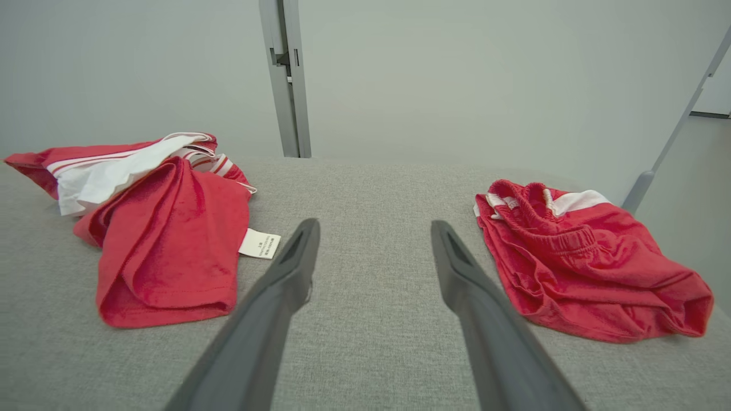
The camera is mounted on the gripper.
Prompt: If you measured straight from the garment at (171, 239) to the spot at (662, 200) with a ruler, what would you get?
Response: Somewhere around 119.2 centimeters.

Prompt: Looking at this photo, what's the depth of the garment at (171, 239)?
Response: Somewhere near 23.2 centimeters.

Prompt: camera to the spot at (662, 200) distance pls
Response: I'd estimate 79.8 centimeters.

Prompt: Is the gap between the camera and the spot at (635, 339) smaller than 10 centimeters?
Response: No

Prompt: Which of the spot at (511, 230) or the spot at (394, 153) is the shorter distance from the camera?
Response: the spot at (511, 230)

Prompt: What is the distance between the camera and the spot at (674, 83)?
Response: Depth: 63.1 centimeters.

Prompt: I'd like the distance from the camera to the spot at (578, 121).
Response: Somewhere near 69.4 centimeters.

